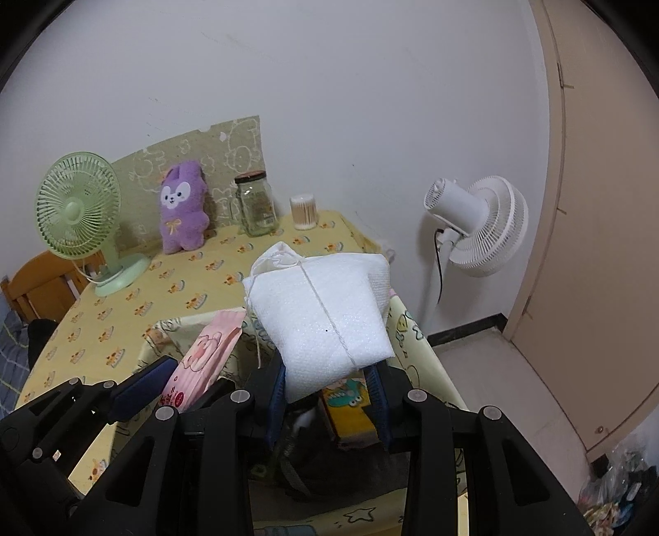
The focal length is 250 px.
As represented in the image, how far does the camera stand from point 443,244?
2.013ft

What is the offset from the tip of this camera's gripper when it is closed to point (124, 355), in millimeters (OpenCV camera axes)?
(-294, 66, 139)

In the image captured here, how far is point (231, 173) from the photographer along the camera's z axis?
571 mm

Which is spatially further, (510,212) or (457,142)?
(457,142)

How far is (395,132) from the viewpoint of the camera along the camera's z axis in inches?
22.71

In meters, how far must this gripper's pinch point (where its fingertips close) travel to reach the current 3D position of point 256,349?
0.085

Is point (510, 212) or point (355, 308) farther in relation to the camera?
point (510, 212)

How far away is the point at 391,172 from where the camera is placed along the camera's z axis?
64.0 centimetres

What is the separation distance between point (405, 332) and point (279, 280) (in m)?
0.089

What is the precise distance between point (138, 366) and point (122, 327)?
285mm

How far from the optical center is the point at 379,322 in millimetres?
98

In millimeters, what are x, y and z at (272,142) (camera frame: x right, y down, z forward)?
(-135, -352, 549)

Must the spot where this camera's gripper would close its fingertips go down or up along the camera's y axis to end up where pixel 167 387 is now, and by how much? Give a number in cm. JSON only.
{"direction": "down", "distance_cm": 1.9}

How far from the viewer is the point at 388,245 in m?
0.766

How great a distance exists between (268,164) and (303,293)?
576mm

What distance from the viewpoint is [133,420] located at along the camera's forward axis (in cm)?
10.7

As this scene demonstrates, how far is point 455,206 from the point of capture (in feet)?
1.738

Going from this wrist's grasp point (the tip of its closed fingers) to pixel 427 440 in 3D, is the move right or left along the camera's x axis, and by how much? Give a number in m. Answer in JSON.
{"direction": "right", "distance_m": 0.026}

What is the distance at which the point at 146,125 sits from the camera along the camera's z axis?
1.425 feet

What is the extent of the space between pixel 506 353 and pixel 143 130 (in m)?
1.685

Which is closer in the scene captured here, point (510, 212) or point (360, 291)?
point (360, 291)

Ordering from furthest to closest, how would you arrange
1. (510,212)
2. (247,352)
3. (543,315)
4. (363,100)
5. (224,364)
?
(543,315)
(363,100)
(510,212)
(247,352)
(224,364)

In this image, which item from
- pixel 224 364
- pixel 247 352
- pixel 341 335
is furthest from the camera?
pixel 247 352

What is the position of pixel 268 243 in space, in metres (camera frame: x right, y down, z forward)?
(-0.122, -0.084, 0.513)

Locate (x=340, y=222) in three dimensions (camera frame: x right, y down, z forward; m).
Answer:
(0.030, -0.142, 0.574)

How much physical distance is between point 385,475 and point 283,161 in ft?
2.112

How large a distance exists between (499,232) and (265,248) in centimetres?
52.1
